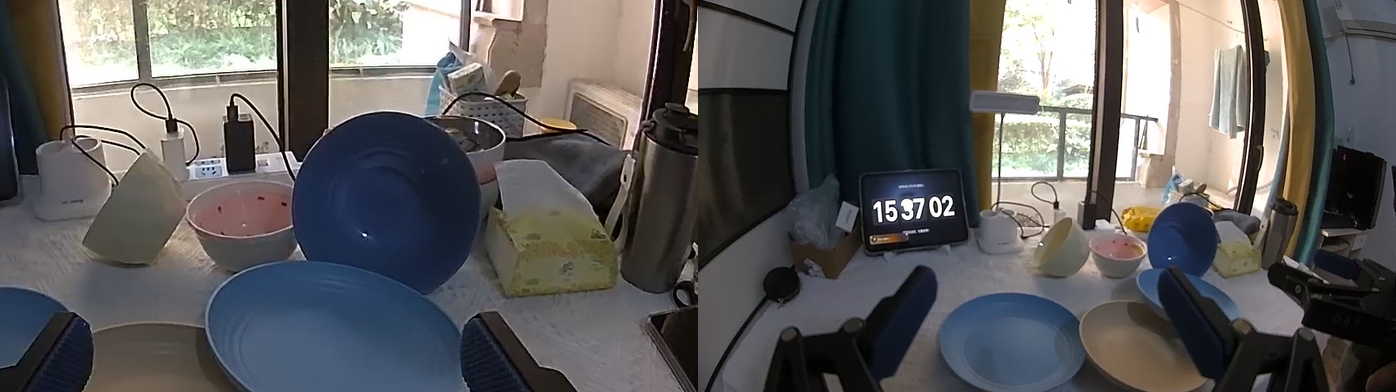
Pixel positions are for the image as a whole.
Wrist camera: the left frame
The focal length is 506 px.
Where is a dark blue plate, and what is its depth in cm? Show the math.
Pixel: (387, 199)
Opposite edges: (300, 169), (479, 222)
Size in the image = sqrt((479 - 300)**2 + (222 - 169)**2) = 187 px
Physical size ~ 16.9 cm
Distance = focal length * physical size / size in the image = 506 * 16.9 / 187 = 45.7 cm
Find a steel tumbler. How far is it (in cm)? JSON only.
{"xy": [671, 194], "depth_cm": 34.8}
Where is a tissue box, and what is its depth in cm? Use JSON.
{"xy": [548, 244], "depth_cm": 40.6}
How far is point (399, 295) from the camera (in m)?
0.41
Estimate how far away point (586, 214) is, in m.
0.42
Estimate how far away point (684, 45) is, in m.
0.80
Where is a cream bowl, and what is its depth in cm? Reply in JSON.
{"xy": [134, 220], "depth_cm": 45.3}
